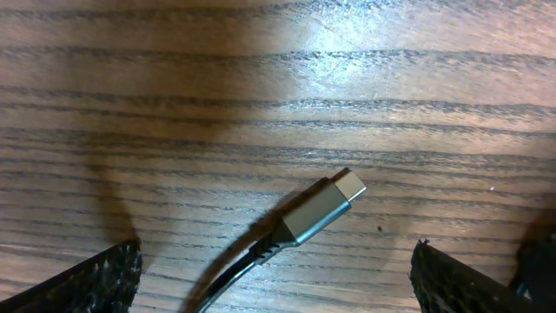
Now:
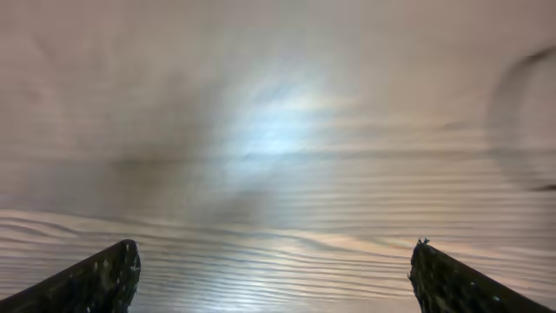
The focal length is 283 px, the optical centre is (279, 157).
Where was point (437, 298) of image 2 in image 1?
on the gripper
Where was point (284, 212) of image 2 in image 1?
hidden
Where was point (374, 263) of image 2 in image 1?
out of view
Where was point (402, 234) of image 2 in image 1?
out of view
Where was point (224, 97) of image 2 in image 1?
out of view
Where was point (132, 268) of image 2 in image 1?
on the gripper
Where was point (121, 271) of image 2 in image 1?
on the gripper
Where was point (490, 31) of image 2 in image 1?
out of view
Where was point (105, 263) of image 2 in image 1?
on the gripper
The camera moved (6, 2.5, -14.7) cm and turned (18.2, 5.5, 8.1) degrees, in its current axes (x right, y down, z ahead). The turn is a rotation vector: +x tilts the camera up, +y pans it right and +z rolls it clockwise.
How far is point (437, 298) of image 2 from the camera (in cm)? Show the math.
In image 1: it moves with the camera, so can't triangulate
Depth ≈ 8.2 cm
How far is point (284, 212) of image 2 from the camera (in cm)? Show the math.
In image 1: hidden, so can't triangulate
Depth ≈ 25.0 cm
